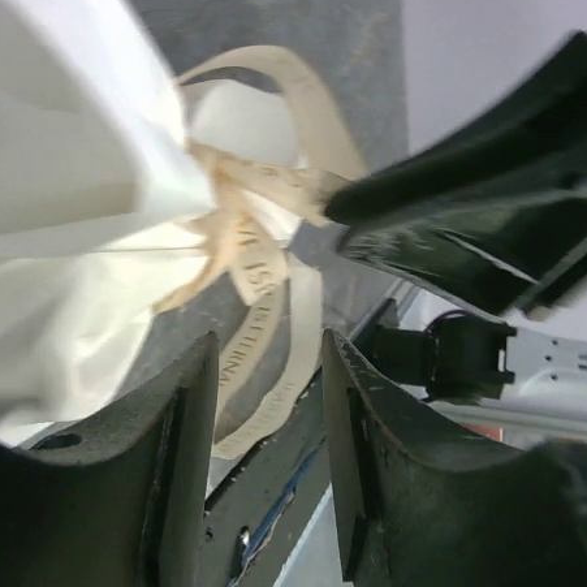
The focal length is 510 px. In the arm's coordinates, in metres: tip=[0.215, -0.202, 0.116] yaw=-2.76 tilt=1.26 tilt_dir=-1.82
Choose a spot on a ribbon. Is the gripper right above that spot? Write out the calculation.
Ribbon: at (242, 249)
Spot straight below the gripper: (127, 331)
Gap right in the picture: about 0.047 m
Gap up in the picture: about 0.029 m
Picture right, in the arm's axes = (cos(yaw), sin(yaw)) = (cos(-2.76), sin(-2.76)) = (-0.928, -0.372)
Picture up, in the arm's axes = (-sin(yaw), cos(yaw)) = (0.372, -0.928)
Move = gap right * picture right + gap up * picture up = 0.047 * (-0.928, -0.372) + 0.029 * (0.372, -0.928) = (-0.033, -0.044) m
Target = tip + move = (0.215, -0.202) + (-0.033, -0.044) = (0.182, -0.246) m
Distance to move = sqrt((-0.033)^2 + (-0.044)^2) = 0.055 m
Lined up (within 0.02 m)? 0.055 >= 0.02, so no
